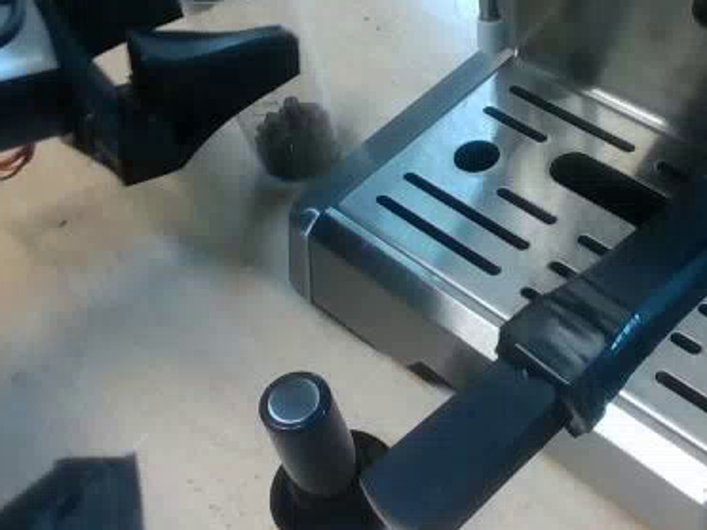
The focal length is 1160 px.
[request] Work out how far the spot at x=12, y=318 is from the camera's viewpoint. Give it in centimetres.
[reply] 54 centimetres.
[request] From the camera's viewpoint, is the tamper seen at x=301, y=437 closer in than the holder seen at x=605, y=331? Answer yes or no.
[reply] No.
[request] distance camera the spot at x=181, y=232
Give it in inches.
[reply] 22 inches.
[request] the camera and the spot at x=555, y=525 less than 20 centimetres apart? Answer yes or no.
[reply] No.
